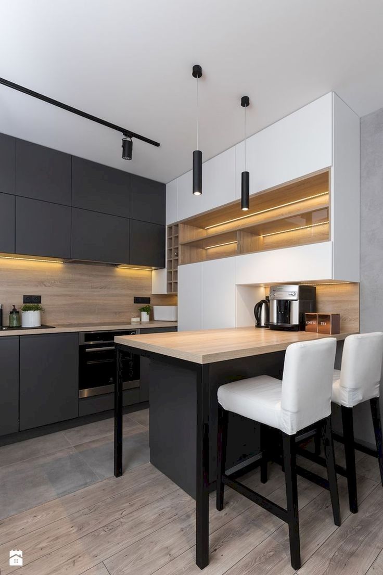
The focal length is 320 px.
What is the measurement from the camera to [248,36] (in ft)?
5.96

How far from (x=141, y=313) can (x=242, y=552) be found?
9.43ft

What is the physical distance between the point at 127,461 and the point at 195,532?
0.84m

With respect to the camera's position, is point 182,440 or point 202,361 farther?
point 182,440

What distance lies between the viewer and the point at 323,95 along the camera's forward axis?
2.32 metres

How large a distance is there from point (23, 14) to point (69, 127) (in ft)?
3.49

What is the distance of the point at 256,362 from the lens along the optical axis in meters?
2.13

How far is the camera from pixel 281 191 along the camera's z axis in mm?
2682

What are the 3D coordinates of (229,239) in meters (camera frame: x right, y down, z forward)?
(0.41, -0.51, 3.42)

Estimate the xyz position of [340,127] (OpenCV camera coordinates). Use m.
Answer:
(1.10, -1.18, 2.35)

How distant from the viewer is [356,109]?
2.49m

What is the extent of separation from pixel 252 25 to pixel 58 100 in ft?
4.81

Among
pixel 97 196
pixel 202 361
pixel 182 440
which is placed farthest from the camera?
pixel 97 196

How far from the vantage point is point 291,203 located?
2902 millimetres

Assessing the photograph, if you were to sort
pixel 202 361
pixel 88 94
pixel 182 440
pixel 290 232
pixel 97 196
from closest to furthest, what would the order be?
pixel 202 361, pixel 182 440, pixel 88 94, pixel 290 232, pixel 97 196

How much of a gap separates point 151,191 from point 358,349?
9.84 feet

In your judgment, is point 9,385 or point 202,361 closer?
point 202,361

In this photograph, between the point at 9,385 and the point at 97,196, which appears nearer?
the point at 9,385

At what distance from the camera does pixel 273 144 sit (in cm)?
266

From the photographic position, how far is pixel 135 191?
3.74m

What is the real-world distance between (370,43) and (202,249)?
2445 mm

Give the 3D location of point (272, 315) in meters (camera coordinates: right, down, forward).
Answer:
(0.67, 0.24, 2.64)

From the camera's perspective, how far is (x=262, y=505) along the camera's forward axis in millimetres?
1426
